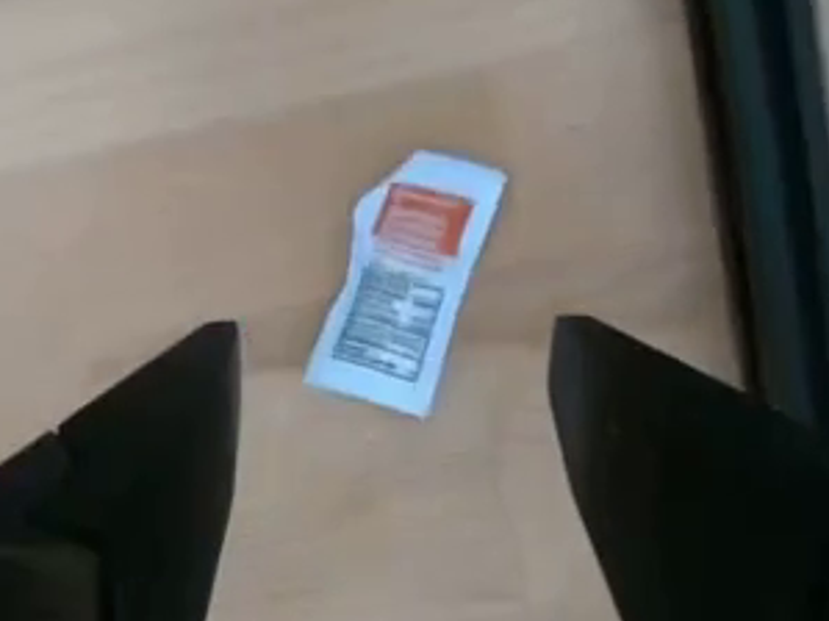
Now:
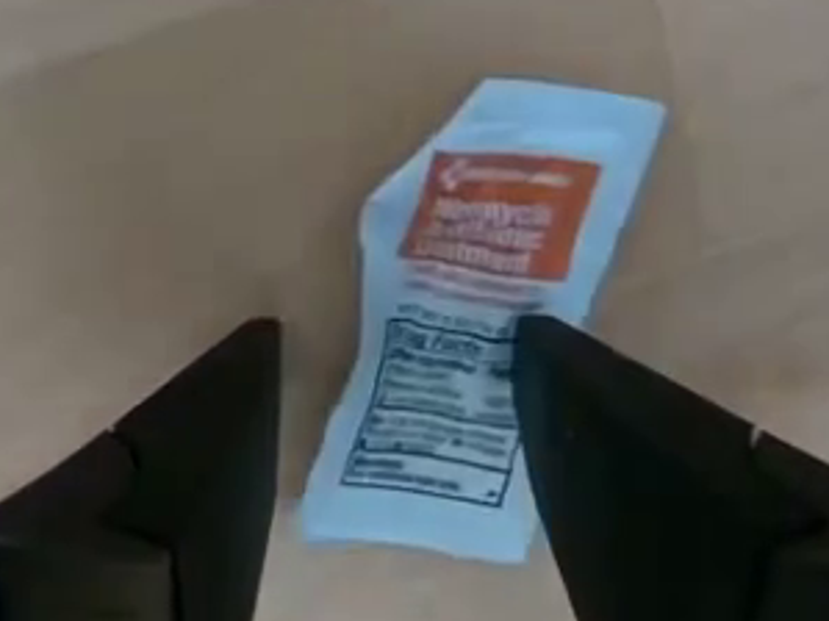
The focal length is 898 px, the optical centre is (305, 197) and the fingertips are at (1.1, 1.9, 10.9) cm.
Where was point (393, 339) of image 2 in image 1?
[365, 278]
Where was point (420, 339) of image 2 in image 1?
[379, 279]
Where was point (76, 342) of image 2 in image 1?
[206, 264]
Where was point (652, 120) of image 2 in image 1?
[500, 181]
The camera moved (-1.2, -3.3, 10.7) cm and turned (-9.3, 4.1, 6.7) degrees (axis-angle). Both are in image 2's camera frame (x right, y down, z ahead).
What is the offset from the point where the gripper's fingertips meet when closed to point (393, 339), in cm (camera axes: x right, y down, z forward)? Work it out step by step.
Same point in image 1: (365, 278)
Lens distortion: small
Corrected for the turn = (365, 278) rotated by (9.3, -4.1, -6.7) degrees = (301, 128)
Shift in y = 128 - 339 = -211 px
Pixels from centre = 128 - 197 = -69 px
Depth = (focal length × move down - pixels from centre × move ahead) / shift = (898 × (-3.3) - (-69) × 10.7) / (-211) = (-2963.4 - (-738.3)) / (-211) = -2225.1 / (-211) = 10.5 cm
Right of the camera = (x - centre x) × depth / focal length = (393 - 305) × 10.5 / 898 = 1.0 cm
Down from the camera = (y - centre y) × depth / focal length = (339 - 197) × 10.5 / 898 = 1.7 cm
Offset = (right, down, depth) - fingertips = (1.0, 1.7, 10.5) - (1.1, 1.9, 10.9) = (-0.1, -0.2, -0.4) cm
Between the fingers? yes
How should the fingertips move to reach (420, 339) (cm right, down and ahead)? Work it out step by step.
Same point in image 1: (379, 279)
Lens distortion: small
Corrected for the turn = (379, 279) rotated by (9.3, -4.1, -6.7) degrees = (315, 128)
Shift in y = 128 - 339 = -211 px
Pixels from centre = 128 - 197 = -69 px
Depth = (focal length × move down - pixels from centre × move ahead) / shift = (898 × (-3.3) - (-69) × 10.7) / (-211) = (-2963.4 - (-738.3)) / (-211) = -2225.1 / (-211) = 10.5 cm
Right of the camera = (x - centre x) × depth / focal length = (420 - 305) × 10.5 / 898 = 1.3 cm
Down from the camera = (y - centre y) × depth / focal length = (339 - 197) × 10.5 / 898 = 1.7 cm
Offset = (right, down, depth) - fingertips = (1.3, 1.7, 10.5) - (1.1, 1.9, 10.9) = (0.2, -0.2, -0.4) cm
Between the fingers? yes
